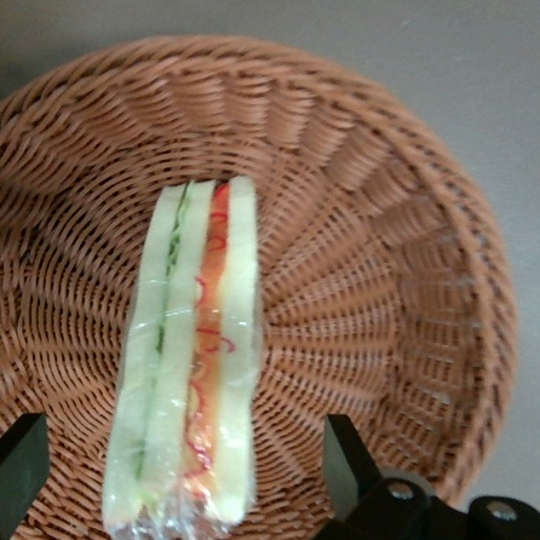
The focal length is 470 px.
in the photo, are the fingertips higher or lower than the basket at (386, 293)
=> Lower.
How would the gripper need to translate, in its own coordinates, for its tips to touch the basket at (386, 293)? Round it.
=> Right: 10 centimeters / up: 2 centimeters / forward: 9 centimeters.
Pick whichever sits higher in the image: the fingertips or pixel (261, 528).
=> The fingertips.
